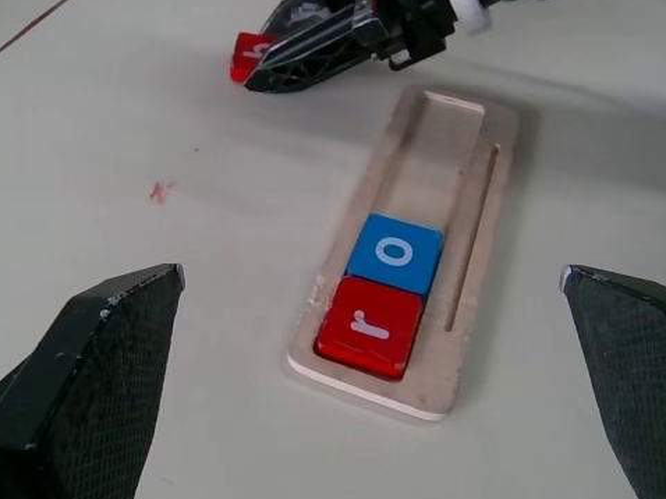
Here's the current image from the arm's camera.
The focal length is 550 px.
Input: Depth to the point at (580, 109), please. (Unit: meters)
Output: About 0.287 m.
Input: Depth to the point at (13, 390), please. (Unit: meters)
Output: About 0.061 m.
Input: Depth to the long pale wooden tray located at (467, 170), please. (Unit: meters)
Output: About 0.248 m.
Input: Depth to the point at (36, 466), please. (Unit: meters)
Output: About 0.057 m.
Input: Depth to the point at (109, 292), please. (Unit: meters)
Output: About 0.079 m.
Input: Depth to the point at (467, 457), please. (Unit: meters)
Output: About 0.177 m.
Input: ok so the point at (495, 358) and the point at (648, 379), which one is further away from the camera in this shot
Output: The point at (495, 358).
